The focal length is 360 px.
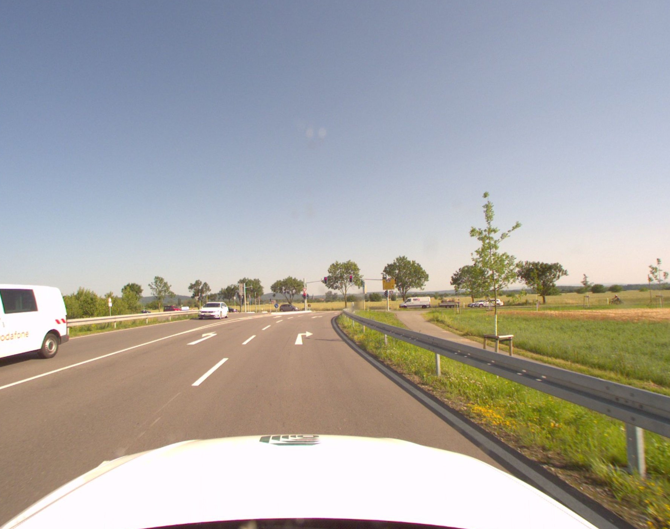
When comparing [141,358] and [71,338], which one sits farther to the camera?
[71,338]

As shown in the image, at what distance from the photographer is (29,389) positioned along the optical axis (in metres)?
5.56

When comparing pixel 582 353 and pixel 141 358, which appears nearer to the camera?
pixel 141 358

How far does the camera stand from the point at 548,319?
127 feet

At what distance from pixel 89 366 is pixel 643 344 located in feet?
87.3

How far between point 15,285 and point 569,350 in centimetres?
2386

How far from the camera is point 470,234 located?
42.1ft

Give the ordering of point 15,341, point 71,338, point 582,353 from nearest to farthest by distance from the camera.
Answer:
point 15,341 < point 71,338 < point 582,353

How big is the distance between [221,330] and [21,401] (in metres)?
12.5

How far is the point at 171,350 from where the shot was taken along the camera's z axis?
1025 centimetres

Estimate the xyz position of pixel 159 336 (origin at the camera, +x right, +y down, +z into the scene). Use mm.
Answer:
(-7512, 3011, 14430)

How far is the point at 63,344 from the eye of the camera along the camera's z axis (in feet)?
30.4

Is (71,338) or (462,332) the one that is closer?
(71,338)

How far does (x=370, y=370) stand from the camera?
757 cm

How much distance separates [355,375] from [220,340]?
25.5 ft

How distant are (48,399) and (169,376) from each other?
6.92ft

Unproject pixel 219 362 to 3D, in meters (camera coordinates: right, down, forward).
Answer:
(-2.83, 2.34, 8.39)

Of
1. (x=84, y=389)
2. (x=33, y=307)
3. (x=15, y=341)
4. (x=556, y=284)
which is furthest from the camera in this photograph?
(x=556, y=284)

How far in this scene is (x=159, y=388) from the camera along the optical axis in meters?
5.83

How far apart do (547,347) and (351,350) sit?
16.2m

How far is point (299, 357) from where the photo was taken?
9.25 meters

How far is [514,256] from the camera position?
11115 millimetres

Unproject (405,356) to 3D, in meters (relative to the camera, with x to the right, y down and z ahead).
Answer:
(1.56, 2.11, 8.50)
